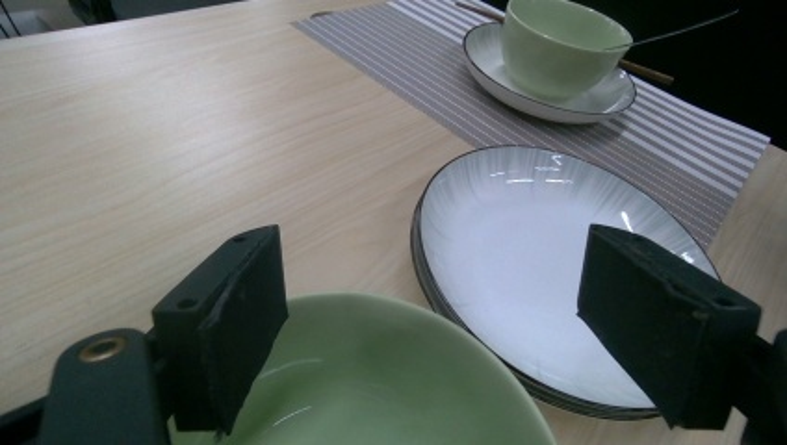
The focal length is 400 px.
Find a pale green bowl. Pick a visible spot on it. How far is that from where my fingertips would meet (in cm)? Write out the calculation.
Where the fingertips would meet: at (429, 248), depth ≈ 11.4 cm
Pale green bowl: at (567, 25), depth ≈ 42.2 cm
Forward = object depth - fingertip depth = 42.2 - 11.4 = 30.8 cm
Right of the fingertips ≈ 17.2 cm
Down from the fingertips ≈ -21.6 cm
Total distance = sqrt(forward^2 + right^2 + down^2) = sqrt(30.8^2 + 17.2^2 + (-21.6)^2) = 41.4 cm
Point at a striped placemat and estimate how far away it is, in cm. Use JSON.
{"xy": [683, 152], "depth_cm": 39.5}
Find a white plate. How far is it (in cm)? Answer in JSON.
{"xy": [606, 101], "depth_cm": 40.6}
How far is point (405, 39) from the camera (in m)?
0.46
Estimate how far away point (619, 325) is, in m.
0.08
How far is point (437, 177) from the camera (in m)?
0.25
